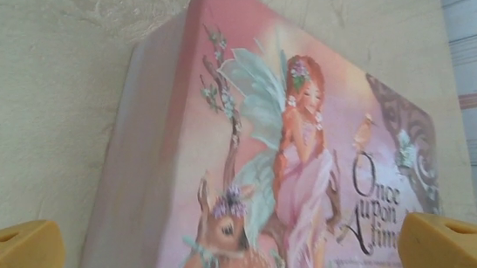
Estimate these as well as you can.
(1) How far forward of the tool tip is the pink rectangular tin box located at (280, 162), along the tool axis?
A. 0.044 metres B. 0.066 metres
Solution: B
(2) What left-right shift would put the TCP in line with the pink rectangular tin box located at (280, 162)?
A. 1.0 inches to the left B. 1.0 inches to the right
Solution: B
